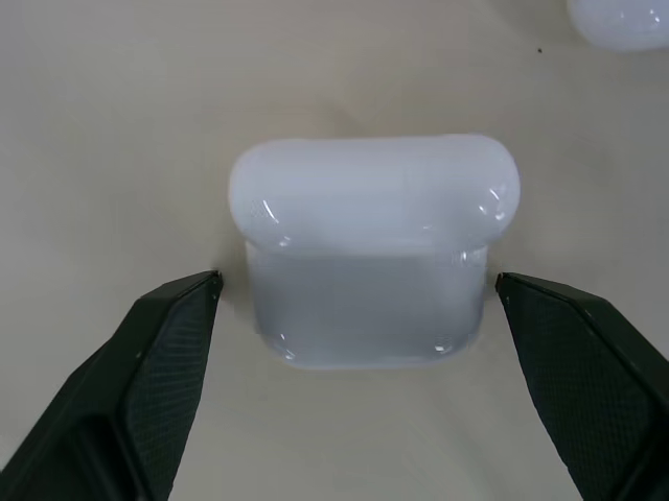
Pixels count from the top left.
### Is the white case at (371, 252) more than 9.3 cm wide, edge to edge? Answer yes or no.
no

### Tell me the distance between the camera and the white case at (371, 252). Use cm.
approximately 7.6 cm

